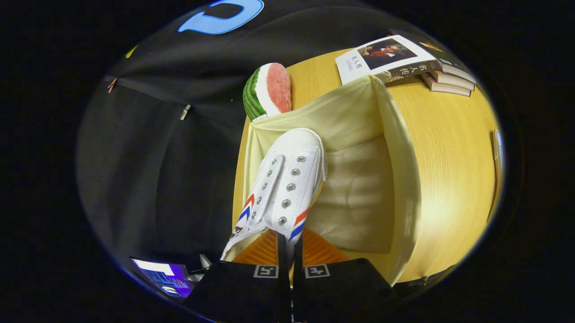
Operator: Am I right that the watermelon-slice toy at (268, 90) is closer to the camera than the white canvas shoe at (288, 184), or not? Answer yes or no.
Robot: No
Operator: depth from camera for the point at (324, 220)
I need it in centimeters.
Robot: Close to 28.6cm.
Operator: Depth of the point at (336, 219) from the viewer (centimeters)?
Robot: 27.2cm from the camera.
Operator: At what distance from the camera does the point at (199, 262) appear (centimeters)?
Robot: Roughly 62.0cm.
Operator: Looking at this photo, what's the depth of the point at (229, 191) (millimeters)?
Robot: The depth is 872mm.
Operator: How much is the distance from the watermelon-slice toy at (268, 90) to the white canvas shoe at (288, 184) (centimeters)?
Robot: Straight line: 30.6cm.
